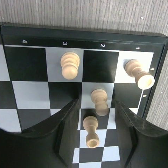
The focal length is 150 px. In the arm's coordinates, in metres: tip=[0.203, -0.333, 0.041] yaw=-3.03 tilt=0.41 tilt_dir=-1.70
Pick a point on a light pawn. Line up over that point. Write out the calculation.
Light pawn: pixel (91, 131)
Where the gripper would land: (95, 102)
Error right in the picture ≈ -0.004 m
Error up in the picture ≈ -0.029 m
Picture right, in the arm's axes = (cos(yaw), sin(yaw)) = (cos(-3.03), sin(-3.03)) = (-0.994, -0.111)
Picture up, in the arm's axes = (-sin(yaw), cos(yaw)) = (0.111, -0.994)
Move = error right · picture right + error up · picture up = -0.004 · (-0.994, -0.111) + (-0.029) · (0.111, -0.994) = (0.001, 0.029) m
Target = tip + move = (0.203, -0.333) + (0.001, 0.029) = (0.204, -0.304) m
Distance to move = √(0.001² + 0.029²) = 0.029 m
Lined up before the move (within 0.02 m)? 0.029 ≥ 0.02, so no
